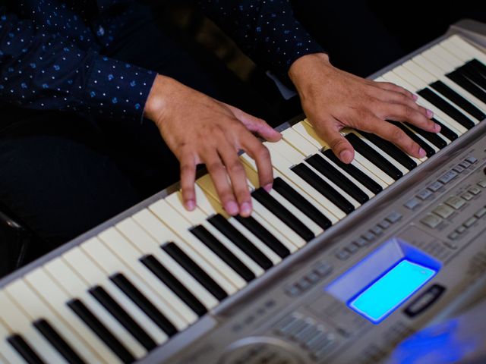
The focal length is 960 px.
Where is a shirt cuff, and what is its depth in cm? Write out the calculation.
Location: (117, 89)
Edges: (85, 88), (149, 90)
Span in the image = √((149 − 85)² + (90 − 88)²) = 64 px
Physical span ≈ 7.5 cm
Distance = focal length × physical span ÷ span in the image = 960 × 7.5 ÷ 64 = 112.5 cm
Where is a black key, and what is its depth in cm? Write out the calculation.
Location: (173, 284)
Edges: (144, 256), (204, 313)
Span in the image = √((204 − 144)² + (313 − 256)²) = 83 px
Physical span ≈ 8.2 cm
Distance = focal length × physical span ÷ span in the image = 960 × 8.2 ÷ 83 = 94.8 cm
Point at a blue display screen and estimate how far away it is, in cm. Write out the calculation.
Location: (391, 290)
Edges: (358, 312), (427, 267)
Span in the image = √((427 − 358)² + (312 − 267)²) = 82 px
Physical span ≈ 8.5 cm
Distance = focal length × physical span ÷ span in the image = 960 × 8.5 ÷ 82 = 99.5 cm
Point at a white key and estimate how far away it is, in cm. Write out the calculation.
Location: (108, 287)
Edges: (71, 249), (153, 338)
Span in the image = √((153 − 71)² + (338 − 249)²) = 121 px
Physical span ≈ 11.9 cm
Distance = focal length × physical span ÷ span in the image = 960 × 11.9 ÷ 121 = 94.4 cm
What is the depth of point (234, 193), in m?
1.025
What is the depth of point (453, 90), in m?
1.229
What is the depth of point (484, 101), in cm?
122.5
